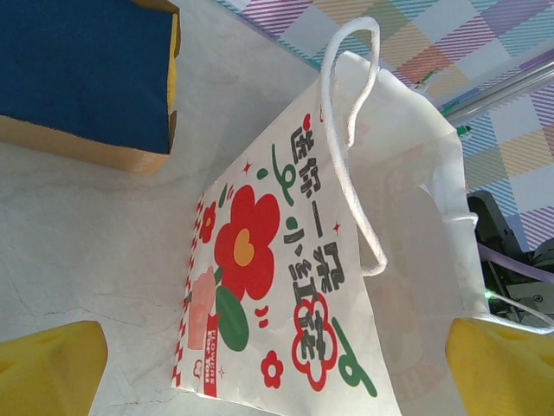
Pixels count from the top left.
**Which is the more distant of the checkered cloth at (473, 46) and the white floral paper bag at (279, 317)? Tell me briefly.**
I'd go with the checkered cloth.

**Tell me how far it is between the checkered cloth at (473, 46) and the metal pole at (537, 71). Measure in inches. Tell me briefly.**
~7.2 in

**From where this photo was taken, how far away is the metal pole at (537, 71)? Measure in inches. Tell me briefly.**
It's about 29.4 in away.

